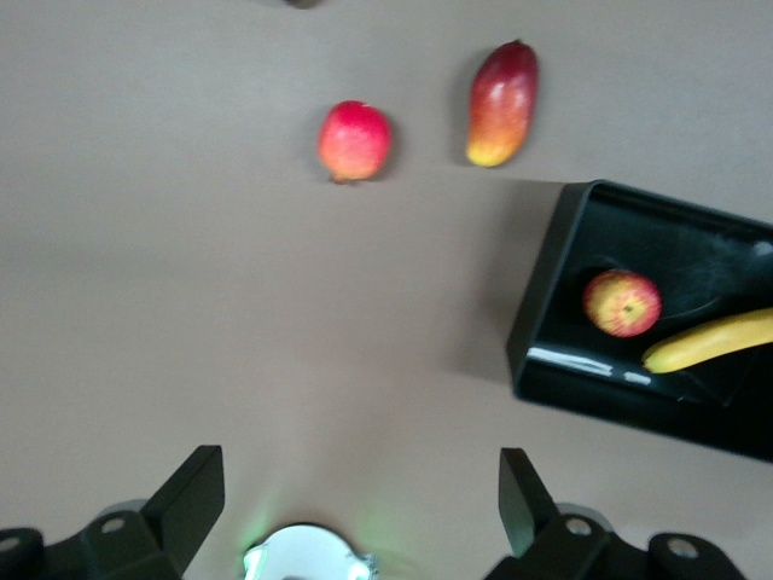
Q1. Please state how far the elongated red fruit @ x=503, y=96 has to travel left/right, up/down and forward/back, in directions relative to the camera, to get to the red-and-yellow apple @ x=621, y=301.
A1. Right: 14 cm; down: 20 cm; forward: 5 cm

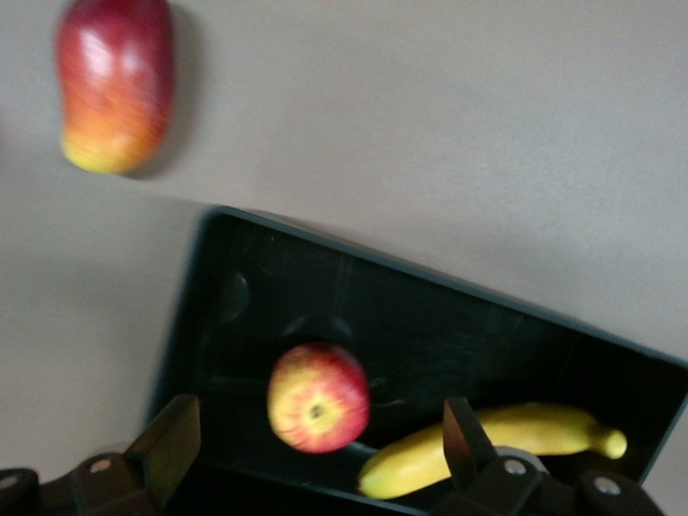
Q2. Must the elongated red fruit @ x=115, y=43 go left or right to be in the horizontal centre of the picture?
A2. Right

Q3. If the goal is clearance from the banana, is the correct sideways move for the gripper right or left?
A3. Left

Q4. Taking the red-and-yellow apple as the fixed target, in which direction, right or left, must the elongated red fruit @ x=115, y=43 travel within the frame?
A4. Right

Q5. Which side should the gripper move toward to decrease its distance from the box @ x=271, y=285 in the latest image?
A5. Left

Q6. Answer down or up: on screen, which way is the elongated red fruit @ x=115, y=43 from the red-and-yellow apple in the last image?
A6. Up

